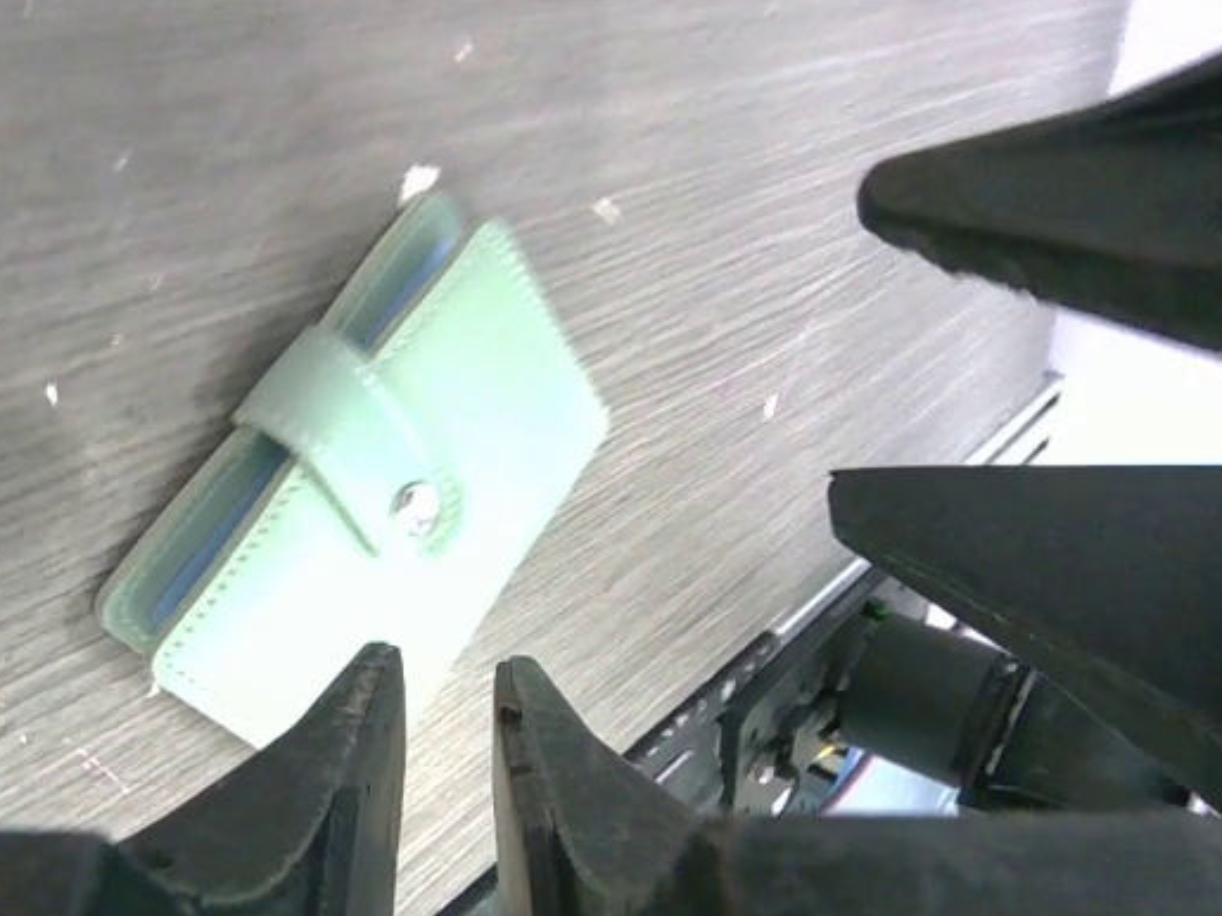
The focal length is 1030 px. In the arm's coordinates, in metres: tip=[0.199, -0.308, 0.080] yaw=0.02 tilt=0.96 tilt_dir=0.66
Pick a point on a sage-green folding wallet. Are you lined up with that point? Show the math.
Sage-green folding wallet: pixel (345, 537)
Spot straight below the gripper: (271, 596)
Offset right in the picture ≈ 0.016 m
Offset up in the picture ≈ 0.007 m
Picture right, in the arm's axes = (cos(yaw), sin(yaw)) = (cos(0.02), sin(0.02)) = (1.000, 0.020)
Picture up, in the arm's axes = (-sin(yaw), cos(yaw)) = (-0.020, 1.000)
Move = offset right · picture right + offset up · picture up = 0.016 · (1.000, 0.020) + 0.007 · (-0.020, 1.000) = (0.016, 0.007) m
Target = tip + move = (0.199, -0.308) + (0.016, 0.007) = (0.215, -0.301) m
Length of the move = √(0.016² + 0.007²) = 0.017 m
Lined up (within 0.02 m)? 0.017 < 0.02, so yes
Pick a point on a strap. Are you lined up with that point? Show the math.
Strap: pixel (323, 406)
Spot straight below the gripper: (271, 596)
Offset right in the picture ≈ 0.015 m
Offset up in the picture ≈ 0.030 m
Picture right, in the arm's axes = (cos(yaw), sin(yaw)) = (cos(0.02), sin(0.02)) = (1.000, 0.020)
Picture up, in the arm's axes = (-sin(yaw), cos(yaw)) = (-0.020, 1.000)
Move = offset right · picture right + offset up · picture up = 0.015 · (1.000, 0.020) + 0.030 · (-0.020, 1.000) = (0.014, 0.030) m
Target = tip + move = (0.199, -0.308) + (0.014, 0.030) = (0.213, -0.278) m
Length of the move = √(0.014² + 0.030²) = 0.033 m
Lined up (within 0.02 m)? 0.033 ≥ 0.02, so no
